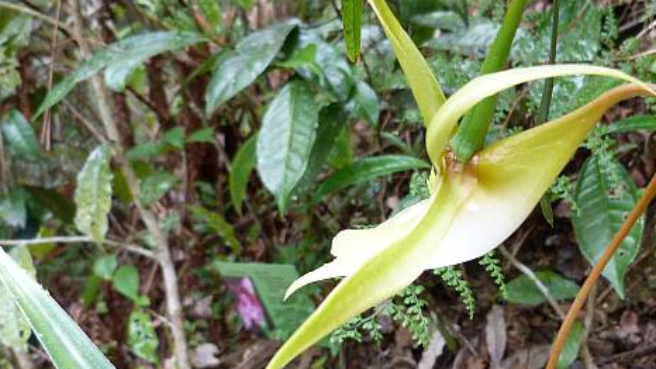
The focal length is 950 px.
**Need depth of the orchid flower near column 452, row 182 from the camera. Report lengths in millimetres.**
That's 296 millimetres.

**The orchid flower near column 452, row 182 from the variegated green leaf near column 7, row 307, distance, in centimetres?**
~51.3 centimetres

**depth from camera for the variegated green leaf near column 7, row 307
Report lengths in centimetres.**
The variegated green leaf near column 7, row 307 sits about 68.6 centimetres away.

